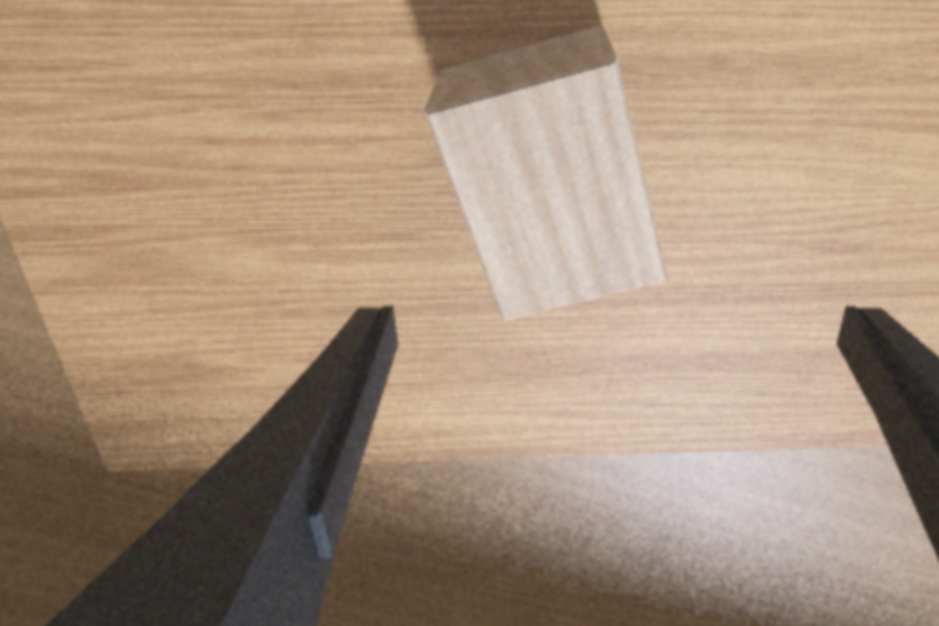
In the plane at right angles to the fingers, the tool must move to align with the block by 13mm to the left and 1mm up.
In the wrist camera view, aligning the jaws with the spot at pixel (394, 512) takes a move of 75mm to the left and 157mm down.
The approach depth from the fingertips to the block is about 58mm.
